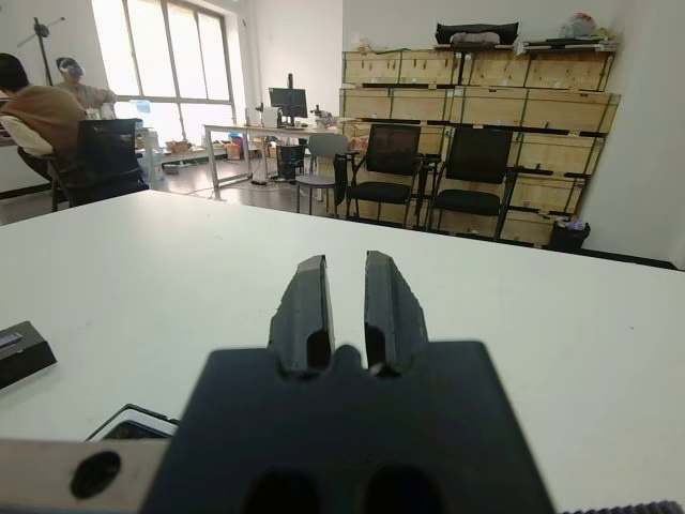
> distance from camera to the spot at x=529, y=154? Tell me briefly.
2.37 metres from the camera.
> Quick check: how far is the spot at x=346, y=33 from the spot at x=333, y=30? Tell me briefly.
About 1.04 metres, straight-line.
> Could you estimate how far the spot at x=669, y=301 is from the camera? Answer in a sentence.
Its depth is about 0.45 metres.
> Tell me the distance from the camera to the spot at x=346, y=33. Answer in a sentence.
It's 2.97 metres away.
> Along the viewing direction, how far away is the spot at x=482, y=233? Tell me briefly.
About 2.53 metres.
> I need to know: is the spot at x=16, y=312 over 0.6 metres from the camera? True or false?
False.
